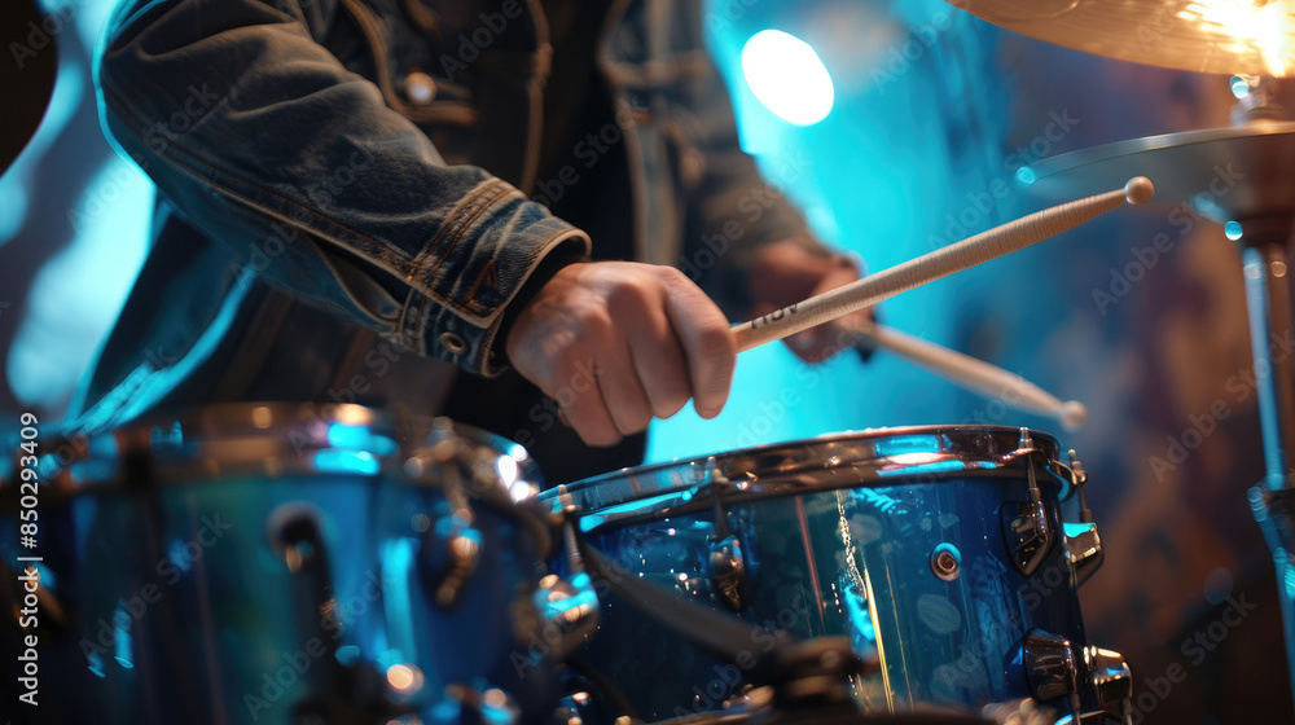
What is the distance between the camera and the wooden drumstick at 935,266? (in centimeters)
Somewhere near 63.6 cm.
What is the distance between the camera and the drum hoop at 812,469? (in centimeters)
Somewhere near 62.2 cm.
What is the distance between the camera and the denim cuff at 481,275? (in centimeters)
Somewhere near 62.9 cm.
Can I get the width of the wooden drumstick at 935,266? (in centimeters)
Something like 1.2 cm.
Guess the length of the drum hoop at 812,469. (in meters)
0.254 m, roughly.
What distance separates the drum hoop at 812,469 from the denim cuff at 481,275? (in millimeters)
Roughly 186 mm in a straight line.
